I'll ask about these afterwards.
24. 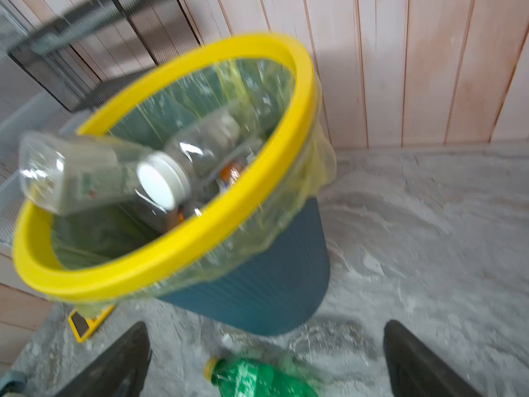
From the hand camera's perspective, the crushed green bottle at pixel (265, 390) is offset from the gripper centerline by 0.244 m down.
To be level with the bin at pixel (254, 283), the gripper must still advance 0.095 m.
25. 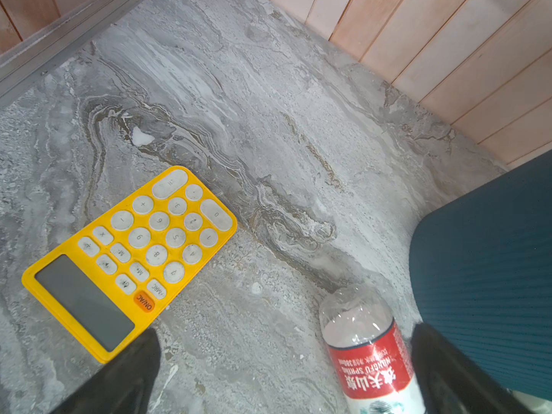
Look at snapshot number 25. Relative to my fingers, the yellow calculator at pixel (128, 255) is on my left.
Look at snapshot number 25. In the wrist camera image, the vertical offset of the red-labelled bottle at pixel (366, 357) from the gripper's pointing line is 0.101 m down.
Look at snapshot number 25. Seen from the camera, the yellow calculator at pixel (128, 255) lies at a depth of 0.204 m.
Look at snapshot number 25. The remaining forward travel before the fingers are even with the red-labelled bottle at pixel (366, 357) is 0.058 m.
